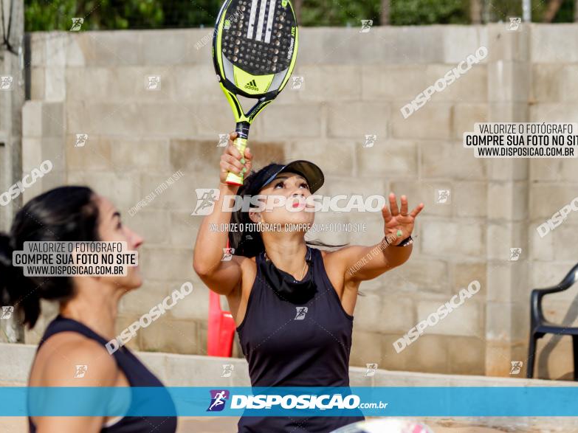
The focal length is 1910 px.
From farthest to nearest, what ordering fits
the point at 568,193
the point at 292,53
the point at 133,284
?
1. the point at 568,193
2. the point at 292,53
3. the point at 133,284

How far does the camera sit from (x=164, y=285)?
609 inches

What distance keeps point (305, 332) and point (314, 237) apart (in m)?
6.82

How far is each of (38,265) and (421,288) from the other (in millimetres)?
8518

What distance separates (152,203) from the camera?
606 inches

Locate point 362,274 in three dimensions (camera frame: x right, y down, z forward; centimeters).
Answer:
(31, 25, 825)

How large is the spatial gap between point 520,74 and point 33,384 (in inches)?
352

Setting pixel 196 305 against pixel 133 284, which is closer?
pixel 133 284

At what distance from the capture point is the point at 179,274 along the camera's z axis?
15379mm

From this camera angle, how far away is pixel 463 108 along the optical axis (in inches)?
547

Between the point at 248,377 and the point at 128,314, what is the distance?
6.37 feet

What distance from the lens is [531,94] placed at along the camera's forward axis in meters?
13.9

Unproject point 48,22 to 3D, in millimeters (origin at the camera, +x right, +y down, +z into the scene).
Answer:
(-2767, -2232, 22027)

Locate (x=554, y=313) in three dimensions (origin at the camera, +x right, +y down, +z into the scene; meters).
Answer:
(1.92, 0.70, 13.82)

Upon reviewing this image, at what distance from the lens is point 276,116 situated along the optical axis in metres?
14.8

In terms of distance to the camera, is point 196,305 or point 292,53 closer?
point 292,53

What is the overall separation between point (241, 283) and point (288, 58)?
3.77ft

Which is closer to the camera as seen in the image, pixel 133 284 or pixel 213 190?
pixel 133 284

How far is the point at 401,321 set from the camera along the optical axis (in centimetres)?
1430

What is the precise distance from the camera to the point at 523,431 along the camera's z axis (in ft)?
41.8

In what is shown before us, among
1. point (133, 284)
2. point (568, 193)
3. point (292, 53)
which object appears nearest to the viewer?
point (133, 284)

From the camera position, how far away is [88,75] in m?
15.8

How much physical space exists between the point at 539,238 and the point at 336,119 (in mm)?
1813
